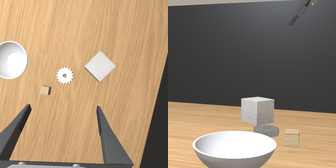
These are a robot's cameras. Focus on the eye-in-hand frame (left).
<question>How far is the bowl at pixel (x=9, y=60) from the gear at pixel (x=62, y=75), in mm?</question>
<answer>about 190 mm</answer>
<question>How far is the spot at pixel (x=6, y=30) away from the block at pixel (x=99, y=66), in mm?</question>
<answer>about 343 mm</answer>
<question>depth of the spot at pixel (x=70, y=28)
Answer in mm.</question>
<answer>about 377 mm</answer>
<question>How far away does the gear at pixel (x=62, y=75) sit from the point where this was shot, in mm?</question>
<answer>about 366 mm</answer>
